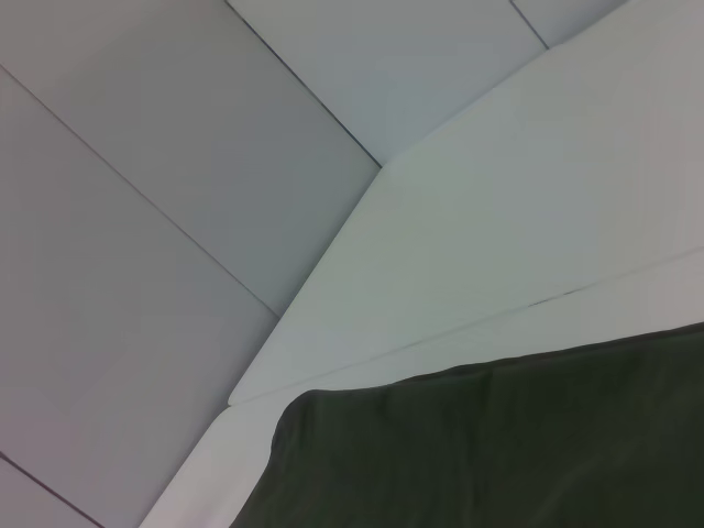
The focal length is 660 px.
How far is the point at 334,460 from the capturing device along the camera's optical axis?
56.2cm

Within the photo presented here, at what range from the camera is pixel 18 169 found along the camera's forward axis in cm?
88.2

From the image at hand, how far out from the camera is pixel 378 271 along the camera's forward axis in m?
0.854

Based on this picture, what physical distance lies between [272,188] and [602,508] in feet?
2.875

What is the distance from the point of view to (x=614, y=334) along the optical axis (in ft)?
1.349

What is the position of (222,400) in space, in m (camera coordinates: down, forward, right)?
(0.194, 0.964, -0.195)

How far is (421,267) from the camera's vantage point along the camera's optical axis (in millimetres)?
745

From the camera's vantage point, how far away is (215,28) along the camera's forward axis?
1.134 m

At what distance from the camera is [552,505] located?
346 mm

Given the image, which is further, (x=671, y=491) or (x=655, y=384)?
(x=655, y=384)

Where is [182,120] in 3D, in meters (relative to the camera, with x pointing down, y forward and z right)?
(-0.229, 1.051, -0.276)

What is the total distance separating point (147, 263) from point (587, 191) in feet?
2.059

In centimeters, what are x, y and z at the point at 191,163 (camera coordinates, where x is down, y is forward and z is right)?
(-16.1, 104.1, -25.9)

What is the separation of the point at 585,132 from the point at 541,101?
0.634 ft

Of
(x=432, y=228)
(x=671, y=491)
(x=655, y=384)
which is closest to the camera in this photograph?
(x=671, y=491)

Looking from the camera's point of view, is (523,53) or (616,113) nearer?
(616,113)

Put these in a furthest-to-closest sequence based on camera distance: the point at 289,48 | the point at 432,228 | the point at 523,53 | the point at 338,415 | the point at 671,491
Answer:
the point at 289,48, the point at 523,53, the point at 432,228, the point at 338,415, the point at 671,491

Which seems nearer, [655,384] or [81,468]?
[655,384]

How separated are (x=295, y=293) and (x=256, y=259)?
0.085 m

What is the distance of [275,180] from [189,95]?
0.191m

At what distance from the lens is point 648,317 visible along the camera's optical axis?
400mm

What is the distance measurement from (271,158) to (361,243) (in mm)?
244

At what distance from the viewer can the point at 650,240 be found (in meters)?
0.455
